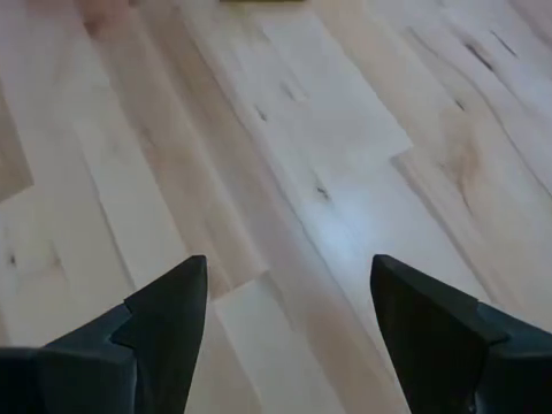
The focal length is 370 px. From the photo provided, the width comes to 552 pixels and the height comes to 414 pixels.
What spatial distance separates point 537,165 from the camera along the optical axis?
0.847 ft

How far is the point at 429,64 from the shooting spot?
0.286m

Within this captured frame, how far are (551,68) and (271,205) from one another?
222 mm

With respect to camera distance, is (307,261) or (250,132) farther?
(250,132)

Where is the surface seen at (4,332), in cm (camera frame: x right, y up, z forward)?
(-19.1, -8.8, 24.8)

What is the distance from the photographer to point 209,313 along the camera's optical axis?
0.798ft

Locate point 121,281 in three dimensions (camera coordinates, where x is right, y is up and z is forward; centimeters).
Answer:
(-10.8, -5.2, 25.3)

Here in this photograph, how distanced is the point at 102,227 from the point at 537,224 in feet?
0.960

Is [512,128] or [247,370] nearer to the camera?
[247,370]

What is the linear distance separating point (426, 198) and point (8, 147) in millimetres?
323

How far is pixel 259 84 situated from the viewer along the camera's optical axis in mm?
291

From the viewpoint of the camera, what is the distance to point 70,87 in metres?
0.303

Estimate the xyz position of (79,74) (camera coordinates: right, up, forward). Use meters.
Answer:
(-0.167, 0.113, 0.307)

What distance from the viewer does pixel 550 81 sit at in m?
0.275

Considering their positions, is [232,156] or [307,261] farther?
[232,156]

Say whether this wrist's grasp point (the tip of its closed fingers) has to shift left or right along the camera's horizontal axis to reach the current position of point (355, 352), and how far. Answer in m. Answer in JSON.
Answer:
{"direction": "right", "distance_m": 0.045}

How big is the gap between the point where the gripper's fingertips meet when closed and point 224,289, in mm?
147

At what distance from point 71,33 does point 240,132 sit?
0.617 feet

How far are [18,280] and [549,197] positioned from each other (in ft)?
1.203

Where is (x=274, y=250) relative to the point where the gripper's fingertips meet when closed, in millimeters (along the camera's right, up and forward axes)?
(-5, -10, 144)

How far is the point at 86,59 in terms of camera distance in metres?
0.311

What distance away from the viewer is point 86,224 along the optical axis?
0.876 ft

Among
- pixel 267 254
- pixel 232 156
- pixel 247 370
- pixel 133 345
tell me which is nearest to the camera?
pixel 133 345

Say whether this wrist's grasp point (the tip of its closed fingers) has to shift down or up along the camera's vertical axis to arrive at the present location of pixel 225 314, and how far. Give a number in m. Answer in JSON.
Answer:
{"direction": "down", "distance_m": 0.051}

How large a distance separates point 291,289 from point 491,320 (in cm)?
18.1

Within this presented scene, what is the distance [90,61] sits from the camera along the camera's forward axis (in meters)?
0.310

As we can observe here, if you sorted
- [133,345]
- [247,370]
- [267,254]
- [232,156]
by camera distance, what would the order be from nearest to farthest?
1. [133,345]
2. [247,370]
3. [267,254]
4. [232,156]
